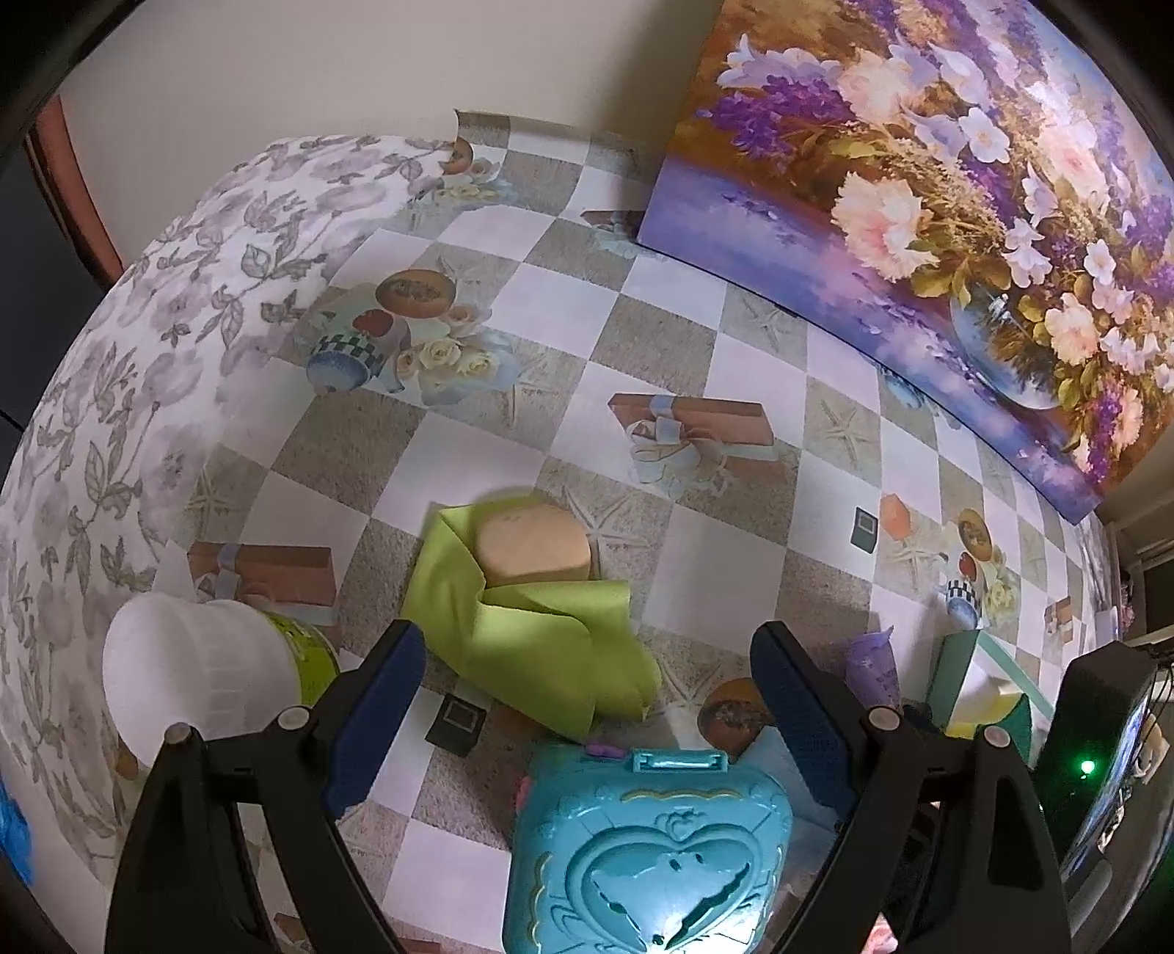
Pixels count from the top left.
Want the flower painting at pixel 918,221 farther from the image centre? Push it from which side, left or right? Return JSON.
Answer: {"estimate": "left"}
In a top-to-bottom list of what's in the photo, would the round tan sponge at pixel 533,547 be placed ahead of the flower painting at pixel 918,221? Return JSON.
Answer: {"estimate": "no"}
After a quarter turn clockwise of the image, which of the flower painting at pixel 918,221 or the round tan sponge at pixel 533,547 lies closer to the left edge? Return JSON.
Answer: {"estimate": "the round tan sponge"}
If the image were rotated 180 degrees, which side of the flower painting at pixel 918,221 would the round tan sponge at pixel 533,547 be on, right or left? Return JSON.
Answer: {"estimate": "right"}
